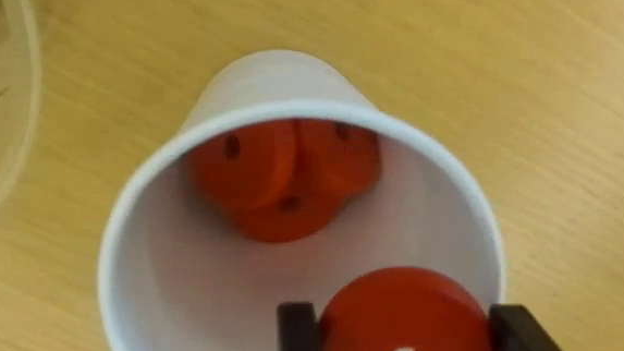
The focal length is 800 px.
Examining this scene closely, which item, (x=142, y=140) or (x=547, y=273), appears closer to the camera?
(x=142, y=140)

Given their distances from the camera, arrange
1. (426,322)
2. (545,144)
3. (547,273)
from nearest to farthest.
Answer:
(426,322) < (545,144) < (547,273)

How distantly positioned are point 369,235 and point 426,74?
0.189 feet

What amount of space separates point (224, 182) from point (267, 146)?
0.067ft

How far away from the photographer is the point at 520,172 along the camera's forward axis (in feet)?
0.95

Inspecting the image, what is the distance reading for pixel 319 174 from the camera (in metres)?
0.26

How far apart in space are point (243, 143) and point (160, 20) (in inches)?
1.85

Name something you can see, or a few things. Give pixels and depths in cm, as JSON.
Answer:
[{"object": "orange block", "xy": [405, 313], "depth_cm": 15.9}, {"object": "white cup", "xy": [175, 307], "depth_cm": 20.9}]

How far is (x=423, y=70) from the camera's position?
271 mm

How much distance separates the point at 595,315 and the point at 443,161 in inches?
7.25

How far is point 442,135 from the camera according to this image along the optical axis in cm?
28.0

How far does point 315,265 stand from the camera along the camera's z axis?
261 mm

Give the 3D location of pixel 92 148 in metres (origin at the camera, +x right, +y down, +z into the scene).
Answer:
(-0.075, -0.009, 0.271)

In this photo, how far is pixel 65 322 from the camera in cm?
29.6

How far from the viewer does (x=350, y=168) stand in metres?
0.26

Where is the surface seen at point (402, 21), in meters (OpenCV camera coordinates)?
(0.029, -0.049, 0.264)

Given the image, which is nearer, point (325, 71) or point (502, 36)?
point (325, 71)

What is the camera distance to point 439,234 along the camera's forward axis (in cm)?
21.1
